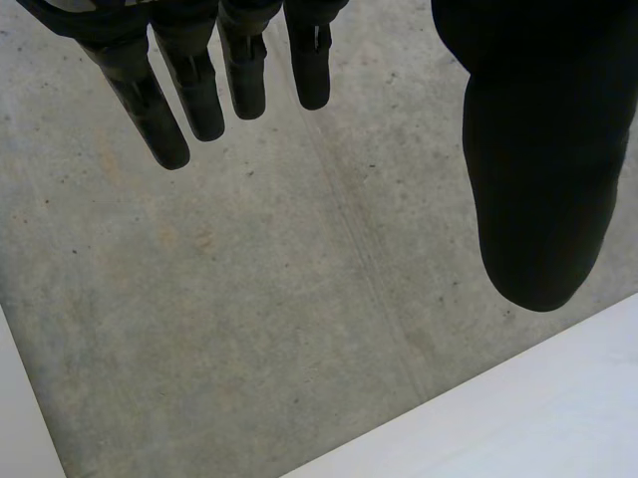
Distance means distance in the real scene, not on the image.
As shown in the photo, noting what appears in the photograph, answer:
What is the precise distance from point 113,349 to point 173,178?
0.294 m

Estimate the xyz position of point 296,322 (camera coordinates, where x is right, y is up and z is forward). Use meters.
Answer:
(-0.040, -0.136, 0.668)

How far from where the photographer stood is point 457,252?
723mm

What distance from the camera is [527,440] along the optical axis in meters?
0.469

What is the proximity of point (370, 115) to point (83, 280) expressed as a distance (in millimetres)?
568

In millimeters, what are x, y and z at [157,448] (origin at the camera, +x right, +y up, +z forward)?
(-259, -329, 618)

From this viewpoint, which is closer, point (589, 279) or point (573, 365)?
point (573, 365)

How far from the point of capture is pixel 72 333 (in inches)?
24.21

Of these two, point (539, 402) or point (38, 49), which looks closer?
point (539, 402)

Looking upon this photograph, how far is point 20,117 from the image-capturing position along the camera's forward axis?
63.3 cm

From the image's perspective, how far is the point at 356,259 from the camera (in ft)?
2.277

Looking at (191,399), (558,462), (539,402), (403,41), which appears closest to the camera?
(558,462)

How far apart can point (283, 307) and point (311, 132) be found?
0.313m

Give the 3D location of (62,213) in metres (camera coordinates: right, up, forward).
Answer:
(-0.417, 0.047, 0.628)

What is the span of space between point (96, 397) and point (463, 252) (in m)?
0.668

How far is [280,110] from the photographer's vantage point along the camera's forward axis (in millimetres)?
699

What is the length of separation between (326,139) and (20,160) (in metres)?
0.505

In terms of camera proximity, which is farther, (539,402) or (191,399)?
(191,399)

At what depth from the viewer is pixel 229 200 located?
0.670 m

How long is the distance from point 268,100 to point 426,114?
29.6 centimetres

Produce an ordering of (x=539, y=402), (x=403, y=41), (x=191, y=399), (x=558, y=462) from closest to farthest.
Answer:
(x=558, y=462), (x=539, y=402), (x=191, y=399), (x=403, y=41)

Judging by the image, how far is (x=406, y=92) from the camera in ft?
2.422

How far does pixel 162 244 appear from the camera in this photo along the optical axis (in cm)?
64.7
